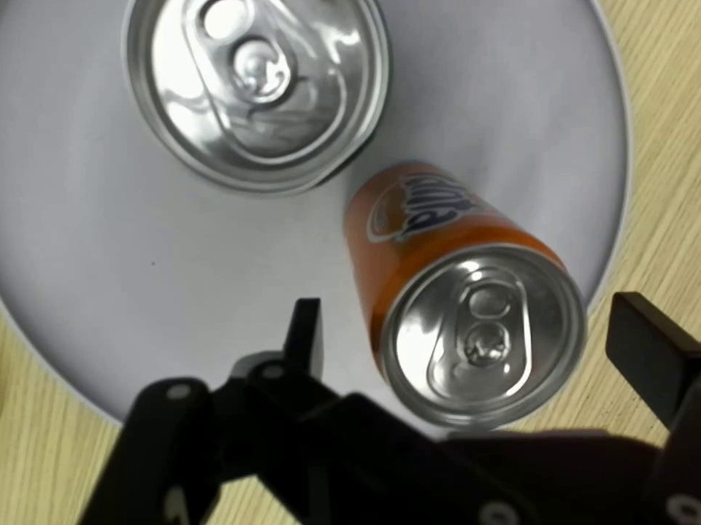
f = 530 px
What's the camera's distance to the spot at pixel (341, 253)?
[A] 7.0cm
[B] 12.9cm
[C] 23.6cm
[C] 23.6cm
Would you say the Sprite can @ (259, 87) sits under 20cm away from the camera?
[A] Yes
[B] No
[A] Yes
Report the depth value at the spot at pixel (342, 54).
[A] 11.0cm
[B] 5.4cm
[A] 11.0cm
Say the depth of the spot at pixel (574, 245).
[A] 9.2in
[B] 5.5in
[A] 9.2in
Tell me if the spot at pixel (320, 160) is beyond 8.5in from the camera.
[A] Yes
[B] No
[B] No
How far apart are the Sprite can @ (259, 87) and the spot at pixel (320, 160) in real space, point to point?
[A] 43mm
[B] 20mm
[B] 20mm
